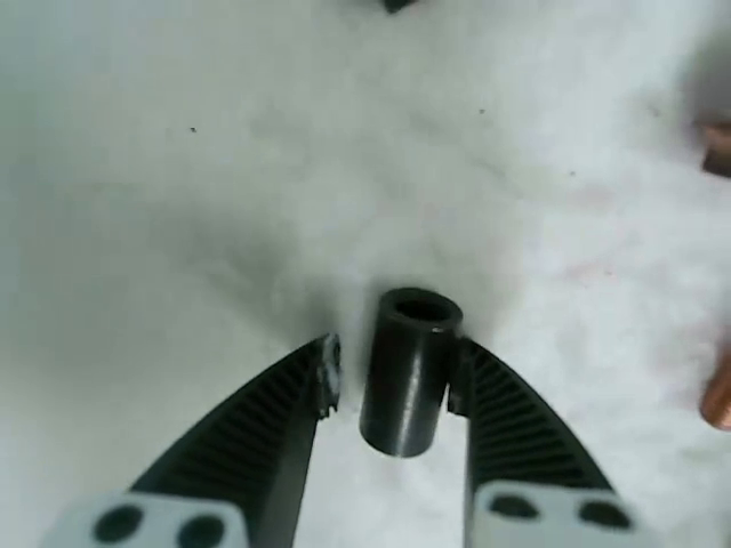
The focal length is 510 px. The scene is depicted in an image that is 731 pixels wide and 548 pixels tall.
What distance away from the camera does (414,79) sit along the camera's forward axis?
110 mm

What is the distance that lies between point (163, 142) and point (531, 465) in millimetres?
105

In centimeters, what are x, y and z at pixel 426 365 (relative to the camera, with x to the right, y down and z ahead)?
(1.2, 2.1, 12.1)

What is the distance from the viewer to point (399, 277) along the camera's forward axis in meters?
0.133

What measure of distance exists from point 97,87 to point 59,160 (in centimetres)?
2.2

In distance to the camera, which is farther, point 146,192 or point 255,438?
point 146,192

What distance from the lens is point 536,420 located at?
9.9 centimetres

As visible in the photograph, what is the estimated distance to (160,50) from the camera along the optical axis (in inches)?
4.42

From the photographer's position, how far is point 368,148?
11.8cm

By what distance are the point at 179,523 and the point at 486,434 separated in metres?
0.053

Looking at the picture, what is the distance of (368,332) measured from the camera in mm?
143

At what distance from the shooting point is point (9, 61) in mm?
116

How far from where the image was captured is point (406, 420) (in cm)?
13.2

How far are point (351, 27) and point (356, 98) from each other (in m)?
0.014

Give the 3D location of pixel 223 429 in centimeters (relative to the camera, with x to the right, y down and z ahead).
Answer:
(-2.9, 2.9, 9.7)

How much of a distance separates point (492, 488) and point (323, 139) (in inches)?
3.15

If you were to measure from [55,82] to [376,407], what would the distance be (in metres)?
0.108

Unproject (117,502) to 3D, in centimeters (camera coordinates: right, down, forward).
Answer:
(-3.8, 3.3, 7.5)

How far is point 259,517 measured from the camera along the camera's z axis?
0.080 metres
